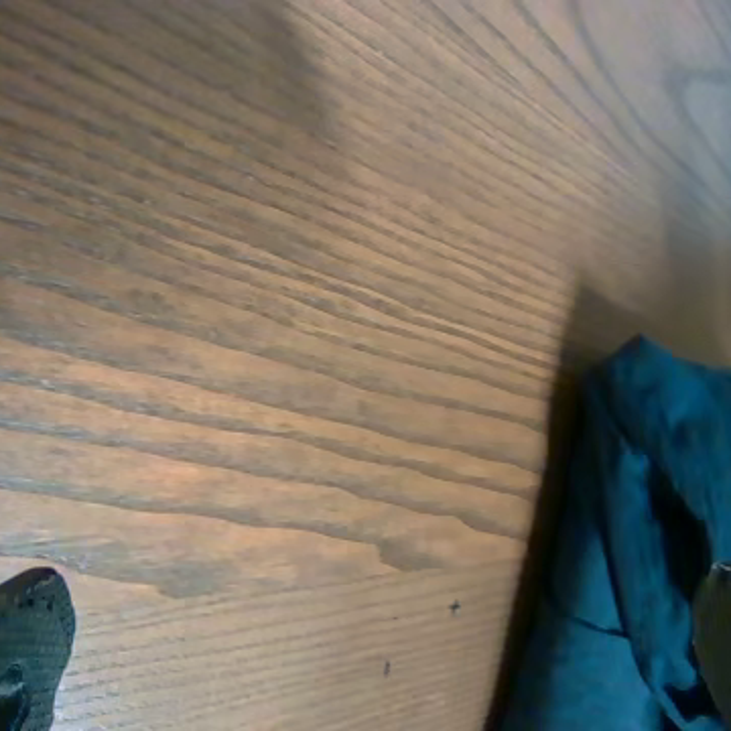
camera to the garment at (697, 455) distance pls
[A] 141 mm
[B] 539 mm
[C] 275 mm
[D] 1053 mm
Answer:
C
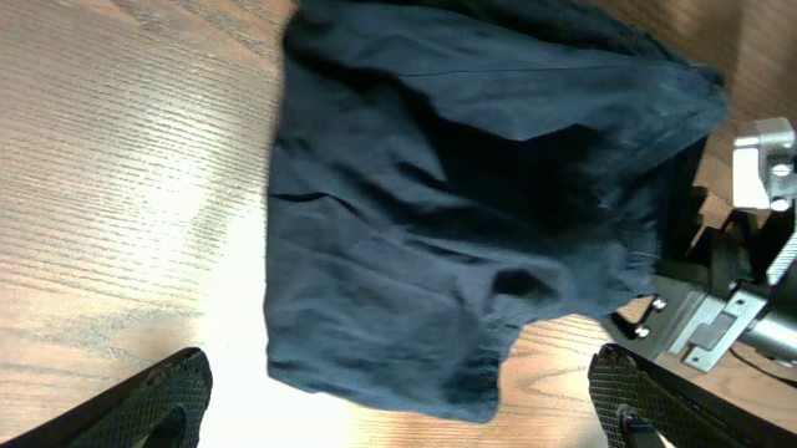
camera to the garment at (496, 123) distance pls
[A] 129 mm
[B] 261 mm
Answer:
B
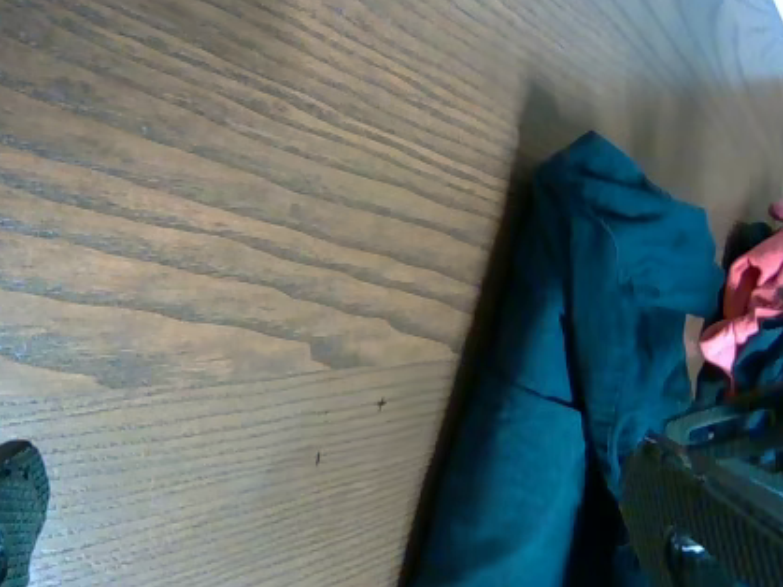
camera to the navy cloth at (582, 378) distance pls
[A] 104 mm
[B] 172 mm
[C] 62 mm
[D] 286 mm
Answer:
D
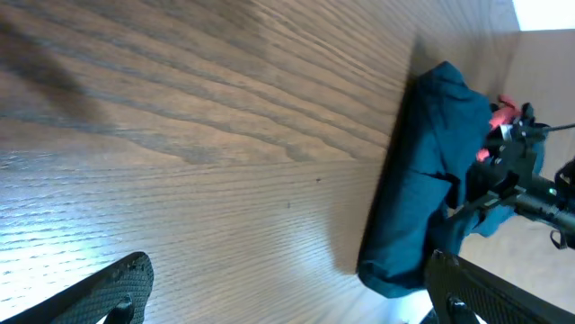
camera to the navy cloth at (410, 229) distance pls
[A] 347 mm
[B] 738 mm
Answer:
A
